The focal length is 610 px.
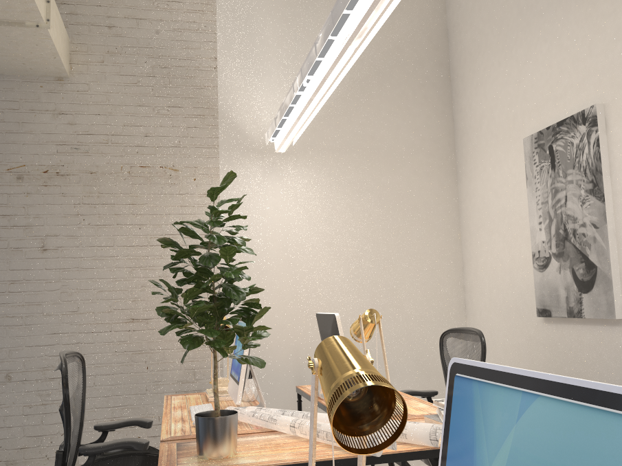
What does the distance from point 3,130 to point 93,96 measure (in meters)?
0.66

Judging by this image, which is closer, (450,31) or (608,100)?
(608,100)

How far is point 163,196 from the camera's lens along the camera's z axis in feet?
14.9

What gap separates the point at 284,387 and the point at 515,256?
1.94 meters

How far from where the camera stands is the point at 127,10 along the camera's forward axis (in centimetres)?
466

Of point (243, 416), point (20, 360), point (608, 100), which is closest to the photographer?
point (243, 416)

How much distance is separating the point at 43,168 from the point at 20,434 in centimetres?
184

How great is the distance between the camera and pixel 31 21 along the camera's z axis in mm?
3618

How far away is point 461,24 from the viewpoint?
500cm

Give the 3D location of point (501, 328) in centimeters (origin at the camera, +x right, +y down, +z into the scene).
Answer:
(140, 70, 444)

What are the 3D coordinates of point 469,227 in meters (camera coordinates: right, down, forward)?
(1.28, -0.05, 4.90)

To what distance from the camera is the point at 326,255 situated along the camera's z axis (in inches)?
188

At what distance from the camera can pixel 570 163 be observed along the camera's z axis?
3570 millimetres

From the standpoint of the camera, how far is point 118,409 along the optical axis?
14.2 ft

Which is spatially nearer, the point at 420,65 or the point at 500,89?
the point at 500,89

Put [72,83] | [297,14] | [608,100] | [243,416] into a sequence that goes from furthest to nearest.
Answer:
[297,14], [72,83], [608,100], [243,416]

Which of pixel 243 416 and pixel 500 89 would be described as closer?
pixel 243 416

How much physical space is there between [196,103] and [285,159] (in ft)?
2.64

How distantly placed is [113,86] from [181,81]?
500 millimetres

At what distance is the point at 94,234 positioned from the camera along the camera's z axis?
442cm

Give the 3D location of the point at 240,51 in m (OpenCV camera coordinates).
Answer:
(-0.55, -1.44, 4.82)

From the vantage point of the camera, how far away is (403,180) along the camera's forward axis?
499 centimetres

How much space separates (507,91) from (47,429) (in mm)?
3976
